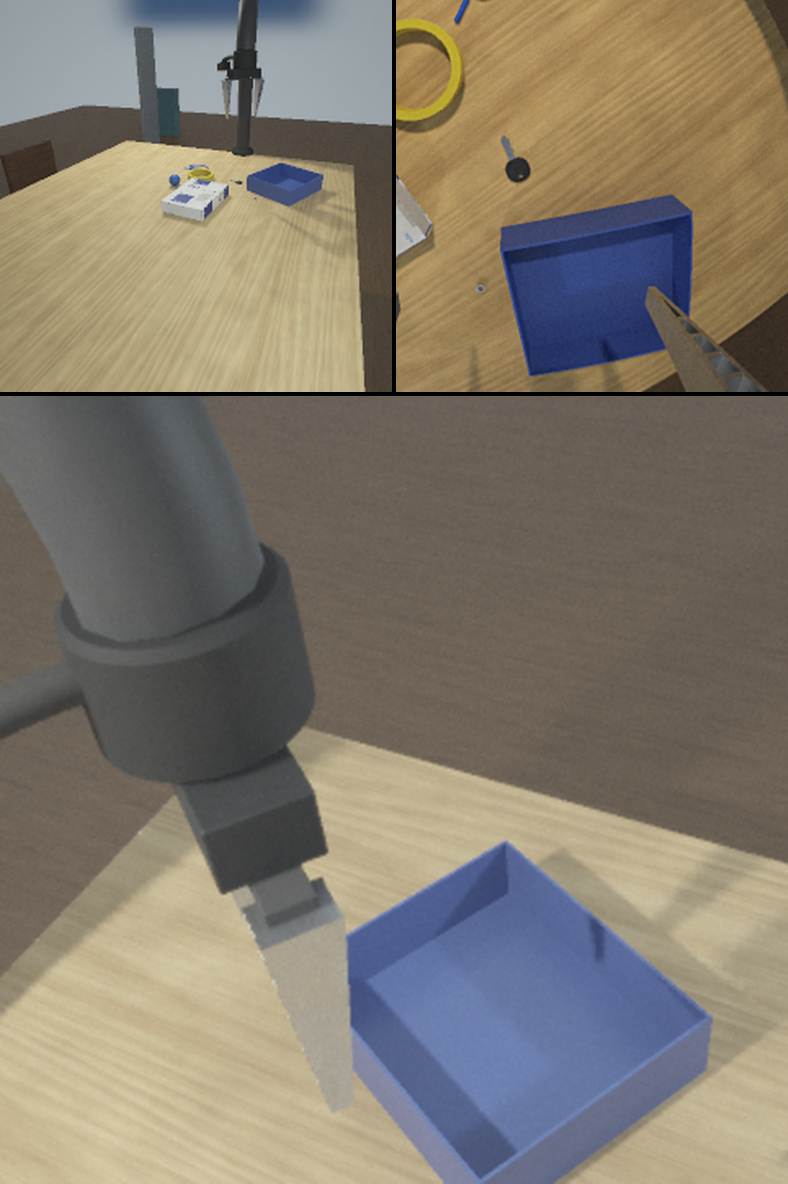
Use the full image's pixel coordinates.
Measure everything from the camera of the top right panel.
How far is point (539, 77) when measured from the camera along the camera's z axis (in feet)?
1.114

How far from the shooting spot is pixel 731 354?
5.020ft

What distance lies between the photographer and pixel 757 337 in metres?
1.531

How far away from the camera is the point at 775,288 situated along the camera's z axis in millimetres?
488

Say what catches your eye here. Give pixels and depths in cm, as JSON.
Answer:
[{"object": "key", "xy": [514, 164], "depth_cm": 35.7}, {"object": "bin", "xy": [596, 281], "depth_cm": 41.8}]

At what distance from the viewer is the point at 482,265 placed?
15.26 inches

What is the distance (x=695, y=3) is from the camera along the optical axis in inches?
13.67
